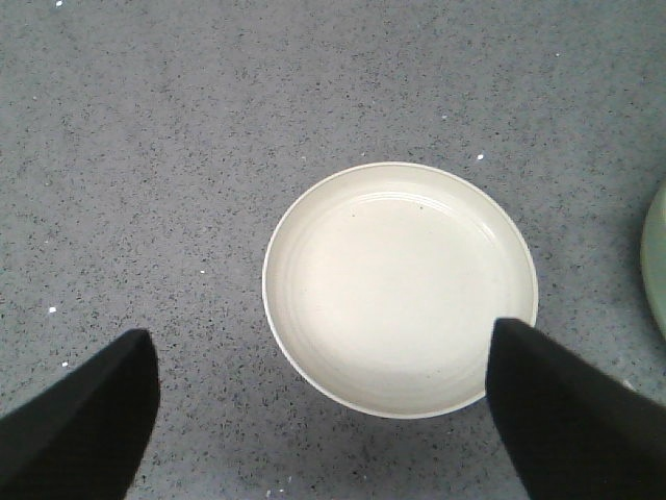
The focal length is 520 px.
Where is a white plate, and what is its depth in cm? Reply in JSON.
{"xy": [393, 265], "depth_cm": 39.2}
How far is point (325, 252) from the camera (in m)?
0.398
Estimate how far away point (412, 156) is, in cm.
44.6
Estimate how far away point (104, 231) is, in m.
0.430
